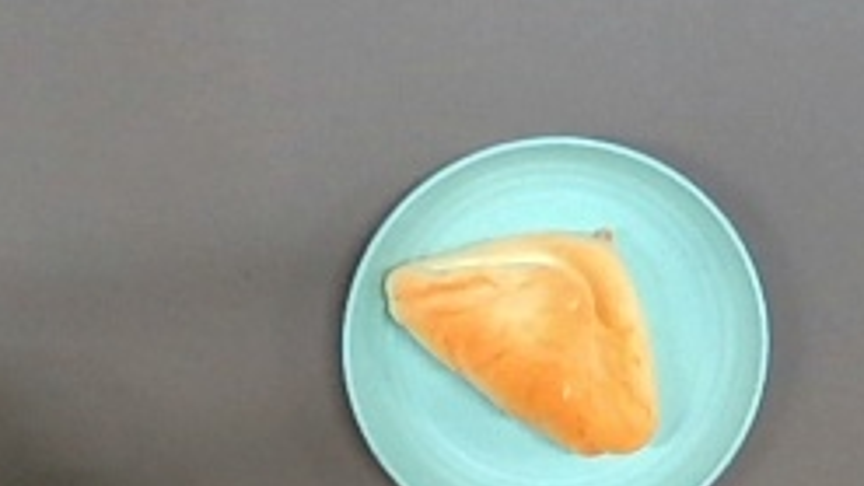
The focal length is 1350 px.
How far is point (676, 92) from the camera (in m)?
0.643
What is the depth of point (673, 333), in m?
0.647
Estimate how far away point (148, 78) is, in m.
0.643
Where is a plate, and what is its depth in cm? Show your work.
Location: (708, 417)
Endpoints: (341, 344), (767, 344)
Span in the image = 767 - 341 = 426 px
Real span ≈ 20.4 cm
Distance = focal length · real span / span in the image = 1350 · 20.4 / 426 = 64.6 cm
